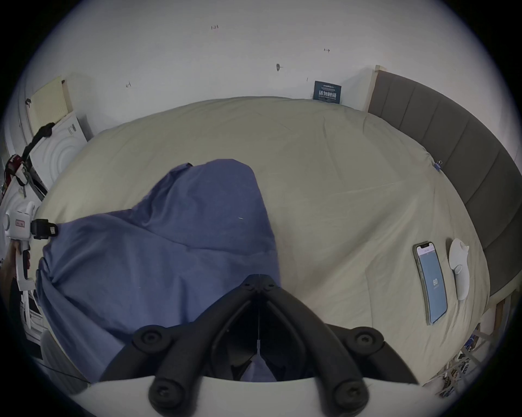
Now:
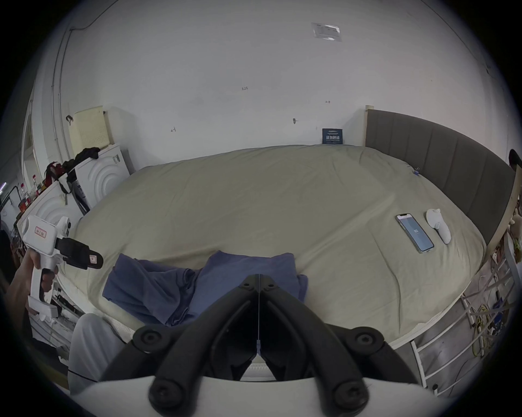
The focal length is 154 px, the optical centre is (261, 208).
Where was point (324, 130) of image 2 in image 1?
[317, 83]
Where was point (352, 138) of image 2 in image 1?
[352, 99]
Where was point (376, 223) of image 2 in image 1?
[385, 268]
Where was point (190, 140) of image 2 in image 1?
[147, 94]
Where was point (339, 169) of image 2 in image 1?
[332, 137]
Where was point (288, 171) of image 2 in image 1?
[248, 132]
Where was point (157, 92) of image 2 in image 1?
out of view
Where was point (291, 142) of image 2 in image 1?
[272, 93]
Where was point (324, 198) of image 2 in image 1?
[294, 194]
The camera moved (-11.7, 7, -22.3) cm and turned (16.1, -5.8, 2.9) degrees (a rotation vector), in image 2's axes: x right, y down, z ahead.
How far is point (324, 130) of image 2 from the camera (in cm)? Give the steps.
Same point in image 1: (317, 83)
Lens distortion: too large to triangulate
Estimated depth ≈ 104.3 cm
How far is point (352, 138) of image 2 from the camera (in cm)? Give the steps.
Same point in image 1: (352, 99)
Lens distortion: too large to triangulate
Estimated depth ≈ 105.5 cm
